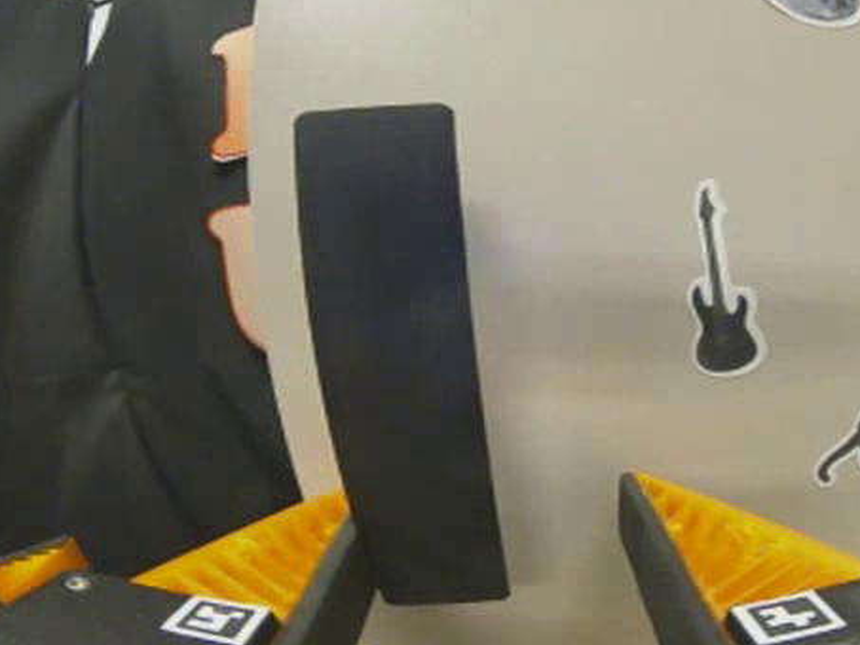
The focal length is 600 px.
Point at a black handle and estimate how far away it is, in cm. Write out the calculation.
Location: (397, 351)
Edges: (318, 366), (474, 348)
Span in pixels = √((474 - 318)² + (366 - 348)²) = 157 px
Physical span ≈ 3.2 cm
Depth = focal length × physical span / span in pixels = 600 × 3.2 / 157 = 12.2 cm
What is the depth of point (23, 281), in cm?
83.1
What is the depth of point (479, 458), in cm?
11.9
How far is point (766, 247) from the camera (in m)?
0.151
